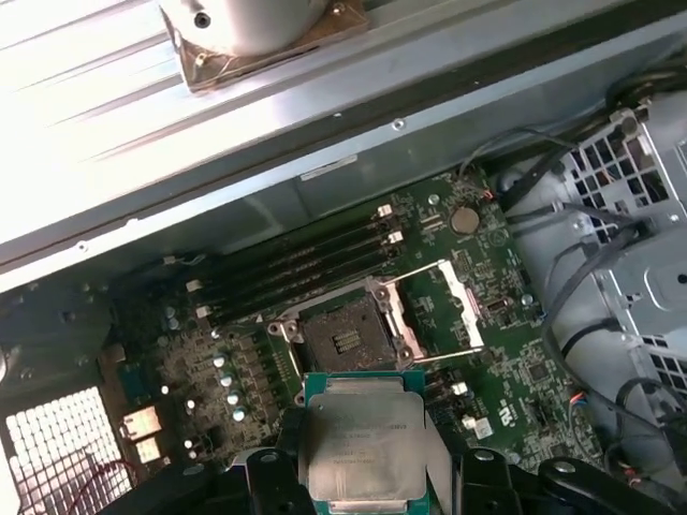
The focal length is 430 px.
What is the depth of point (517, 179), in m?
0.33
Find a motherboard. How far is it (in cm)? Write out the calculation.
Position in the image: (409, 279)
Endpoints: (177, 431), (539, 305)
Size in pixels = √((539 - 177)² + (431 - 305)²) = 383 px
Actual size ≈ 28.1 cm
Depth = focal length × actual size / size in pixels = 430 × 28.1 / 383 = 31.5 cm
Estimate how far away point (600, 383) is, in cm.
32.0
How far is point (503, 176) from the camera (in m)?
0.34
